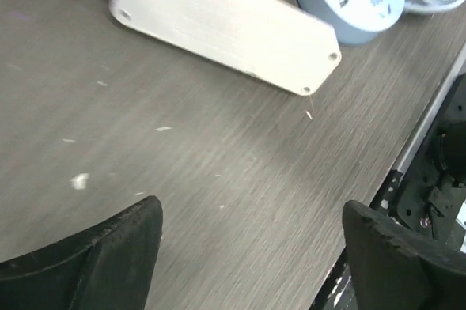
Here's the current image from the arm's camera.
* **the white plastic power strip seen at (199,10) side relative to gripper (left/right):** Left
* **axial distance tip to the white plastic power strip seen at (199,10):** 13 cm
